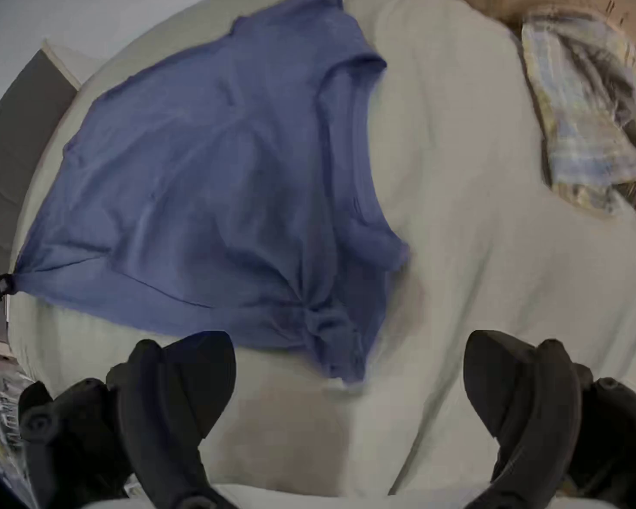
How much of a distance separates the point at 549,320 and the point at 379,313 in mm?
123

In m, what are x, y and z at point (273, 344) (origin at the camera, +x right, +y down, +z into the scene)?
(-0.030, 0.059, 0.154)

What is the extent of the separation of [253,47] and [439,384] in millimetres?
422

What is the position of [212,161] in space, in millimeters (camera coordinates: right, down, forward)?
(-99, -81, 202)

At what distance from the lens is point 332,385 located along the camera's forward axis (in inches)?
5.51

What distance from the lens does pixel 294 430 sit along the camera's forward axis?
13.9 cm

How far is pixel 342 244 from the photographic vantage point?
0.161 m

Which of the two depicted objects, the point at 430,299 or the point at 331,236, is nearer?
the point at 430,299

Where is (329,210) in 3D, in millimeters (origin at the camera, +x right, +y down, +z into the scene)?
(8, -30, 169)

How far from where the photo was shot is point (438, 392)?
0.124 metres

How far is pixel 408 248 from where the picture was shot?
0.151 metres

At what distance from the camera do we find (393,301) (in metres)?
0.145

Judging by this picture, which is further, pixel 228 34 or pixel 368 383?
pixel 228 34

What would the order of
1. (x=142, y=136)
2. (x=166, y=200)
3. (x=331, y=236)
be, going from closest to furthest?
1. (x=331, y=236)
2. (x=166, y=200)
3. (x=142, y=136)

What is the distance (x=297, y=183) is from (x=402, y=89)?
0.136 m

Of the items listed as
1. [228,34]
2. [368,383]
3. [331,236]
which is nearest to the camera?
[368,383]

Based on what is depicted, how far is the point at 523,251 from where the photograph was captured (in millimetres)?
130

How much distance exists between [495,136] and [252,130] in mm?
219

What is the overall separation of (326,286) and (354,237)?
0.037 meters

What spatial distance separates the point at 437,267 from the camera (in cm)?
14.4

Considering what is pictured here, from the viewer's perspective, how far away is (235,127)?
209 millimetres

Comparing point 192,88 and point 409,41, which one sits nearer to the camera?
point 409,41

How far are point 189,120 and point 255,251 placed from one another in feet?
0.631
